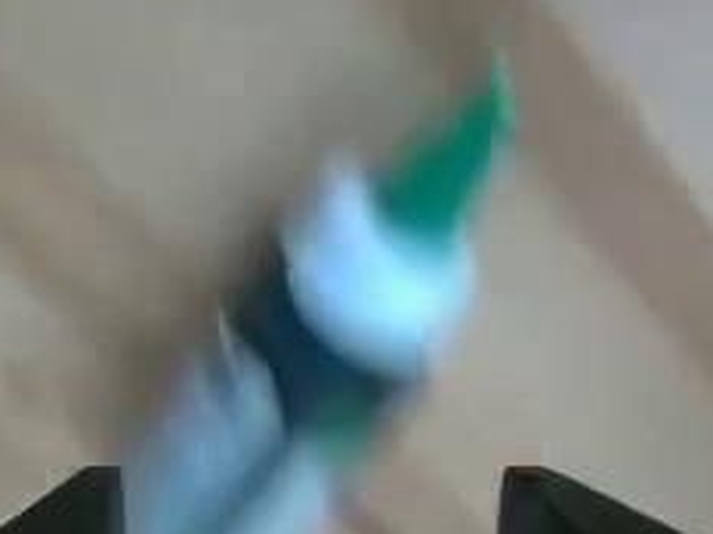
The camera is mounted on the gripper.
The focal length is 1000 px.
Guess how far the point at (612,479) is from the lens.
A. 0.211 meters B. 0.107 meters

A

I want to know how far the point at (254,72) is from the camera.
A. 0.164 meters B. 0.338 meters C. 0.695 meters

A

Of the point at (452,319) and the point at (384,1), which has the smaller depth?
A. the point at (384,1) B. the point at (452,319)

A

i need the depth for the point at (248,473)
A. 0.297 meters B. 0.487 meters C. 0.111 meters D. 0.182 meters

D

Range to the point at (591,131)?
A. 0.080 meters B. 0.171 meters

B

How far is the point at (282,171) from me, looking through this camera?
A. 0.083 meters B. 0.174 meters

B

